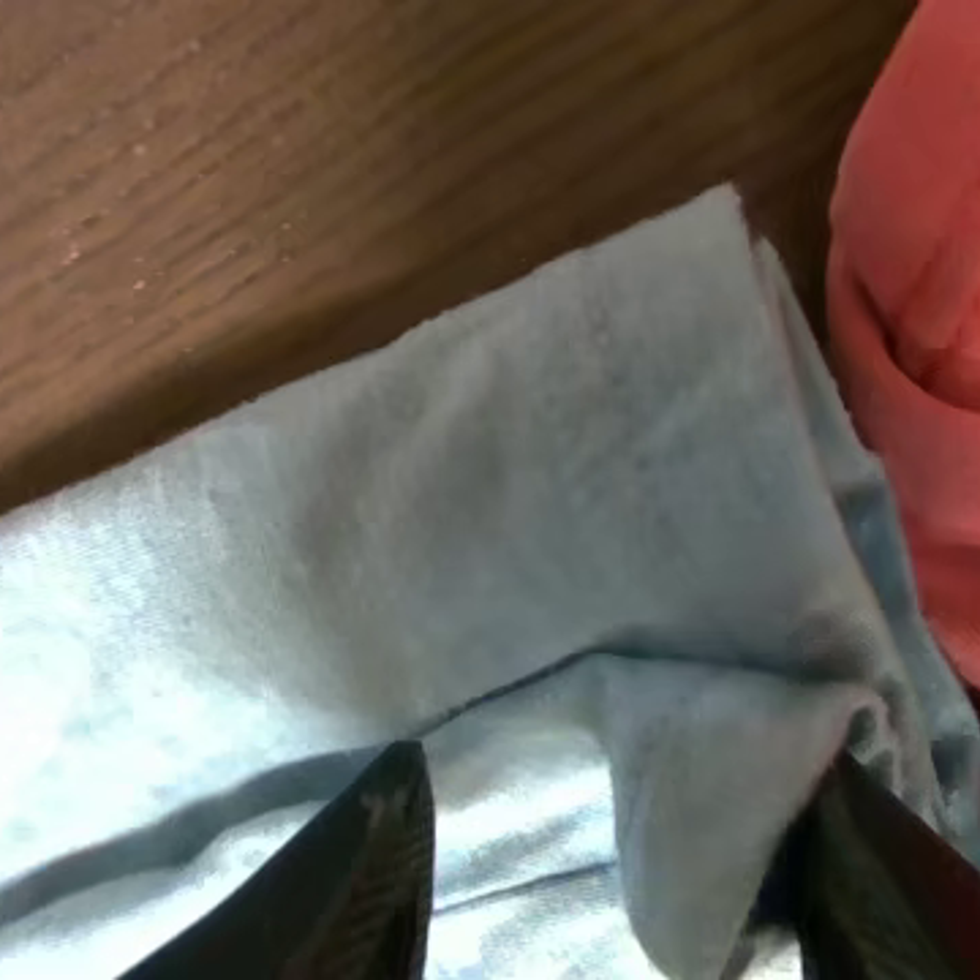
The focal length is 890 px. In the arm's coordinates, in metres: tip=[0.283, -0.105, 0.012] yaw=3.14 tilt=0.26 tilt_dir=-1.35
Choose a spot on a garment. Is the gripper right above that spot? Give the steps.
Garment: at (524, 545)
Going straight down, the gripper lands at: (602, 810)
Error right in the image ≈ -0.008 m
Error up in the image ≈ 0.029 m
Image right, in the arm's axes = (cos(yaw), sin(yaw)) = (cos(3.14), sin(3.14)) = (-1.000, 0.002)
Image up, in the arm's axes = (-sin(yaw), cos(yaw)) = (-0.002, -1.000)
Move = error right × image right + error up × image up = -0.008 × (-1.000, 0.002) + 0.029 × (-0.002, -1.000) = (0.008, -0.029) m
Goal = tip + move = (0.283, -0.105) + (0.008, -0.029) = (0.291, -0.134) m
Length of the move = √(0.008² + (-0.029)²) = 0.030 m
Lined up (within 0.02 m)? 0.030 ≥ 0.02, so no
